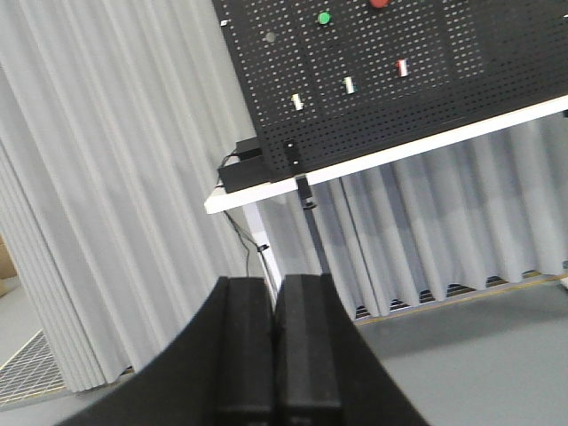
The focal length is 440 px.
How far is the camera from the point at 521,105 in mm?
1043

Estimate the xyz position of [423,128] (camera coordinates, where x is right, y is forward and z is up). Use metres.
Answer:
(0.360, 1.064, 0.158)

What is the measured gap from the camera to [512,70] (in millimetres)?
1026

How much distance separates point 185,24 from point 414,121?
3.517 ft

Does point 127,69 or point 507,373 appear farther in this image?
point 127,69

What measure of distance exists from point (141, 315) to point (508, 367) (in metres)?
1.498

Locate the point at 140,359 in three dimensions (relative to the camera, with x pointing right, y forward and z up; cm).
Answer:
(-60.8, 201.7, -75.8)

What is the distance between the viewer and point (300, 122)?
1069mm

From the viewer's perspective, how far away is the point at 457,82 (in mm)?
1035

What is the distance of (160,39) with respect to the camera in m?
1.709

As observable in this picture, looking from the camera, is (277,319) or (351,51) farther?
(351,51)

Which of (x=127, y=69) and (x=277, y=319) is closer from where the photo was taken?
(x=277, y=319)

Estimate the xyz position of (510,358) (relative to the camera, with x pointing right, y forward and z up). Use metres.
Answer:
(0.784, 1.470, -0.546)

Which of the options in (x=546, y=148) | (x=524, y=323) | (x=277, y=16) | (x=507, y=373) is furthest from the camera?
(x=546, y=148)

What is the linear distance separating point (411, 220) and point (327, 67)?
0.989 metres

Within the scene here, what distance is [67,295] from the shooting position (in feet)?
6.456

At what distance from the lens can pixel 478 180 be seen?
70.29 inches

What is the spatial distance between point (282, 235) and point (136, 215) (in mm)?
652

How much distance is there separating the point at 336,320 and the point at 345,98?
1001mm

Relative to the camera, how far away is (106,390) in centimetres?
195.8

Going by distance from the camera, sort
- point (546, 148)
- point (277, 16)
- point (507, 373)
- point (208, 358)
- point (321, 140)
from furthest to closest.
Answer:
point (546, 148)
point (507, 373)
point (321, 140)
point (277, 16)
point (208, 358)

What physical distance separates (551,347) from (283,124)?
1184 mm

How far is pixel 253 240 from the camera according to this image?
1386mm
